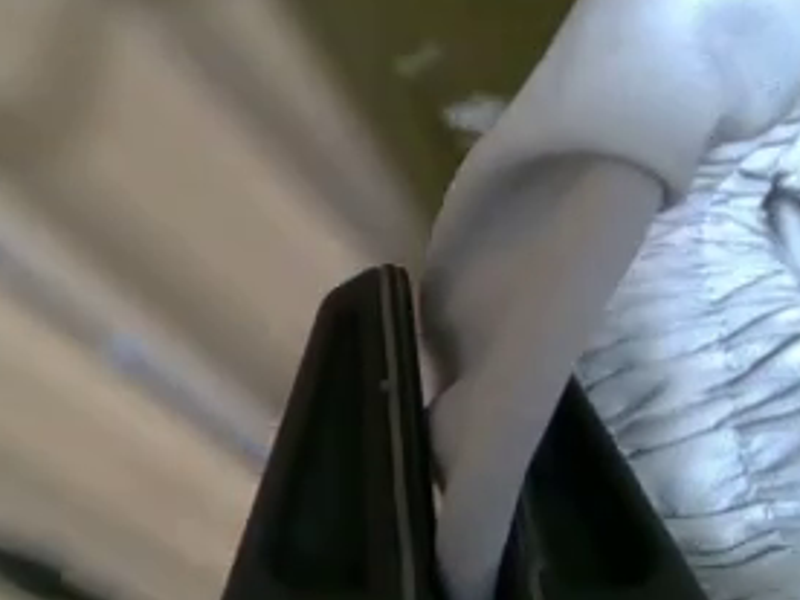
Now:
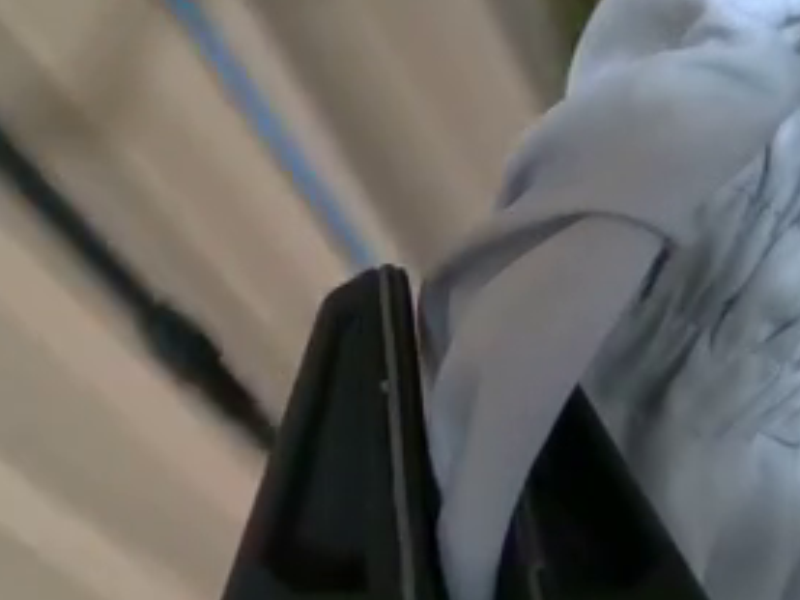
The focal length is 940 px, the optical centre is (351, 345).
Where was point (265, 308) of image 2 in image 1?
[98, 489]
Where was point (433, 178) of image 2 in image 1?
[232, 313]
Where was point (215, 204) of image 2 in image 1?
[16, 403]
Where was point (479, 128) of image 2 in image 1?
[264, 255]
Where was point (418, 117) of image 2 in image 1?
[201, 260]
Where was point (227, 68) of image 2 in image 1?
out of view
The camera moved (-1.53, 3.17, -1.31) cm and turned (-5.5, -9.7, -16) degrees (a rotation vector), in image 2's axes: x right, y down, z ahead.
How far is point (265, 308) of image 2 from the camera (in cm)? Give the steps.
Match in image 1: (98, 489)
Lens distortion: small
Corrected for the turn = (98, 489) rotated by (5.5, 9.7, 16) degrees = (246, 345)
Shift in y = 345 - 308 = 37 px
Pixels from centre = 345 - 345 = 0 px
Depth = (focal length * move down - pixels from centre * move ahead) / shift = (940 * 3.17 - 0 * (-1.31)) / 37 = (2979.8 - 0) / 37 = 2979.8 / 37 = 80.5 cm
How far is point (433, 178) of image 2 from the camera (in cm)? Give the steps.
Match in image 1: (232, 313)
Lens distortion: small
Corrected for the turn = (232, 313) rotated by (5.5, 9.7, 16) degrees = (416, 214)
Shift in y = 214 - 178 = 36 px
Pixels from centre = 214 - 345 = -131 px
Depth = (focal length * move down - pixels from centre * move ahead) / shift = (940 * 3.17 - (-131) * (-1.31)) / 36 = (2979.8 - 171.61) / 36 = 2808.19 / 36 = 78.0 cm
